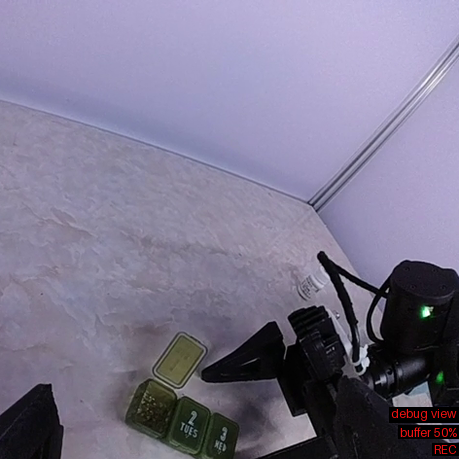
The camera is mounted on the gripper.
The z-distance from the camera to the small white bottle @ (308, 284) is 492 millimeters.
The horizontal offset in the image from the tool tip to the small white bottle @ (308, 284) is 174 millimeters to the right.
